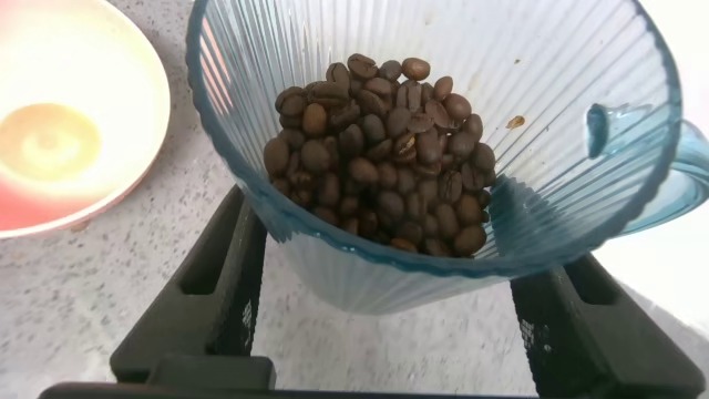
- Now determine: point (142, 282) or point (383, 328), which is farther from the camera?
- Point (383, 328).
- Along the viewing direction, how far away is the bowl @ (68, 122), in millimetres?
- 238 millimetres.
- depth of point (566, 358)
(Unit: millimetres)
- 79 millimetres.
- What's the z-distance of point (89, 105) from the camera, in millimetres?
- 242 millimetres.
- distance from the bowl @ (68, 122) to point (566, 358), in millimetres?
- 299 millimetres.
